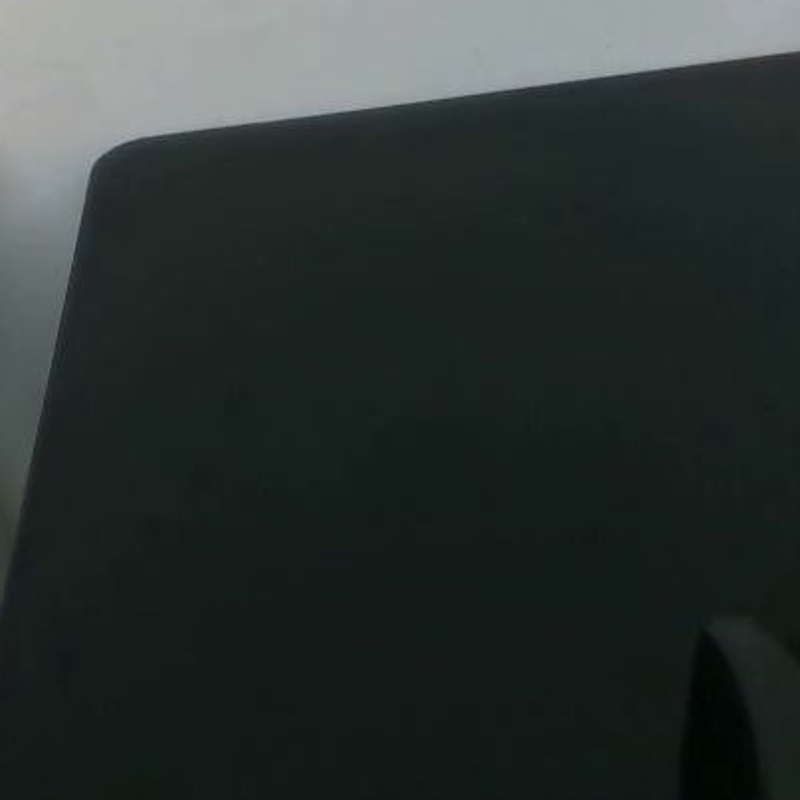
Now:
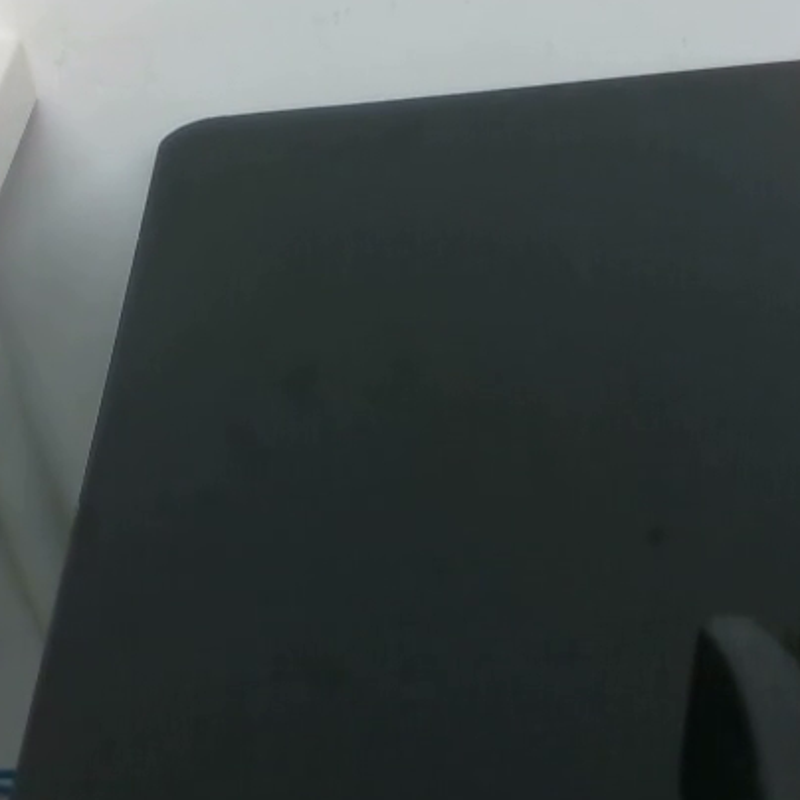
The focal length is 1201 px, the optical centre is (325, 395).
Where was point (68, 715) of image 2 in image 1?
[7, 750]
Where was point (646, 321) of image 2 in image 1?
[579, 327]
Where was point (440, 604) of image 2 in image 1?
[381, 619]
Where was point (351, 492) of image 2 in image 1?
[291, 509]
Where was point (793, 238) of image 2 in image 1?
[721, 239]
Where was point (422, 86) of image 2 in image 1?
[354, 99]
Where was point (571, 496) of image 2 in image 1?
[509, 504]
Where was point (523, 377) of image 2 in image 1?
[460, 387]
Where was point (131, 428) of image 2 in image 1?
[68, 454]
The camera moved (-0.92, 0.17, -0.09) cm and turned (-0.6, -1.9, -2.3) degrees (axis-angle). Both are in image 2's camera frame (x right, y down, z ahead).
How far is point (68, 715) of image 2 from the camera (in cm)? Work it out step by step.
Match in image 1: (7, 750)
Lens distortion: small
Corrected for the turn = (7, 750) rotated by (0.6, 1.9, 2.3) degrees = (37, 721)
Disparity in x = 37 − 68 = -31 px
Pixels from centre = 37 − 325 = -288 px
Depth = (focal length × move right − pixels from centre × move ahead) ÷ disparity = (1201 × (-0.92) − (-288) × (-0.09)) ÷ (-31) = (-1104.92 − 25.92) ÷ (-31) = -1130.84 ÷ (-31) = 36.5 cm
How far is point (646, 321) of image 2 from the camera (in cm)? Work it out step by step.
Match in image 1: (579, 327)
Lens distortion: small
Corrected for the turn = (579, 327) rotated by (0.6, 1.9, 2.3) degrees = (624, 325)
Disparity in x = 624 − 646 = -22 px
Pixels from centre = 624 − 325 = 299 px
Depth = (focal length × move right − pixels from centre × move ahead) ÷ disparity = (1201 × (-0.92) − 299 × (-0.09)) ÷ (-22) = (-1104.92 − (-26.91)) ÷ (-22) = -1078.01 ÷ (-22) = 49.0 cm
